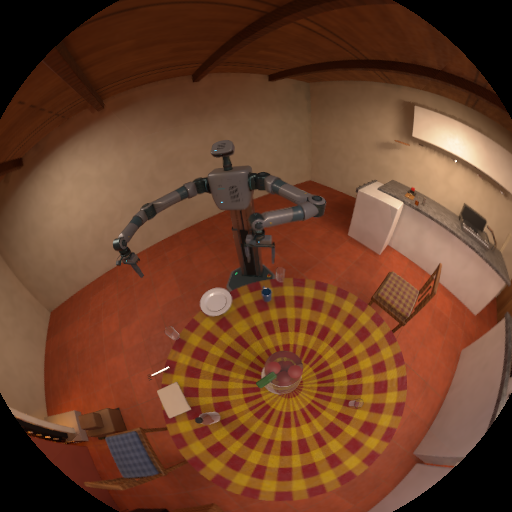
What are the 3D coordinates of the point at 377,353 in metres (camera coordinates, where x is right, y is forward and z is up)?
(0.761, 0.789, -0.611)

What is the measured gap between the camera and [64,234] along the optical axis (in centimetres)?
181.2

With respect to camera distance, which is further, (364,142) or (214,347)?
(364,142)

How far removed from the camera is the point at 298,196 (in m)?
0.894

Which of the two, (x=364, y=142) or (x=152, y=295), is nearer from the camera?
(x=152, y=295)

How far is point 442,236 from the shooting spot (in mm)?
1526

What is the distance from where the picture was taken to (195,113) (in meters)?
2.269

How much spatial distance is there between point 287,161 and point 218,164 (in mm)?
1932

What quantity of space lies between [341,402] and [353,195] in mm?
4576

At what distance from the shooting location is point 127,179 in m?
2.252

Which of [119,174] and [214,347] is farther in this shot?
[119,174]

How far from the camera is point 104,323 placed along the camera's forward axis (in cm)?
188.8

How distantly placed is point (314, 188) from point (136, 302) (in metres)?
4.854

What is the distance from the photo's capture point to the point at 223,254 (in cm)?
277.5

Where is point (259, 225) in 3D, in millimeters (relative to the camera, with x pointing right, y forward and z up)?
(16, 789, 139)

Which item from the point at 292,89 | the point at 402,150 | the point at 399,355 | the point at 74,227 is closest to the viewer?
the point at 399,355

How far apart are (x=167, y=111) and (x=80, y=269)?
3478 mm

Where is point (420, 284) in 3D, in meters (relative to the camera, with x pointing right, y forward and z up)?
(2.568, 1.846, -0.445)

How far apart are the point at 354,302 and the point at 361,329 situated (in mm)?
215

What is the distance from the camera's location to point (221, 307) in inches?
46.58

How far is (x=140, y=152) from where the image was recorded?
2.141m

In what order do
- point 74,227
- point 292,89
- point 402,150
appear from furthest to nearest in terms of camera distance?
1. point 292,89
2. point 402,150
3. point 74,227

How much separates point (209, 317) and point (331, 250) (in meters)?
2.173
